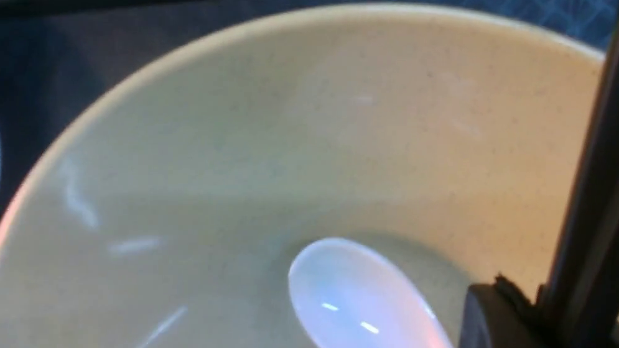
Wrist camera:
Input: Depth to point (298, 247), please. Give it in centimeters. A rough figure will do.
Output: It's 21 cm away.
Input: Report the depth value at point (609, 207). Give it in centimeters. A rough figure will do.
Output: Looks like 8 cm.
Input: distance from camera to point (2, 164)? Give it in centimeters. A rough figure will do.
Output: 24 cm or so.
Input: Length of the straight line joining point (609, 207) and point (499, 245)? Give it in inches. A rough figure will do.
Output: About 4 in apart.
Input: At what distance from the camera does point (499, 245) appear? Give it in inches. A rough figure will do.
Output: Approximately 7 in.
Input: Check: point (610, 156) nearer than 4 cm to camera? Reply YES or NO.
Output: NO.
